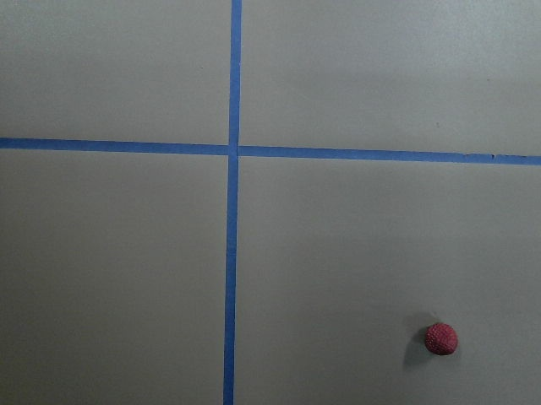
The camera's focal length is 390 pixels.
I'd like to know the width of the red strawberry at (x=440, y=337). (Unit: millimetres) approx. 29 millimetres
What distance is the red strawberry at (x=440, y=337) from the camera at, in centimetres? approx. 37.1 centimetres
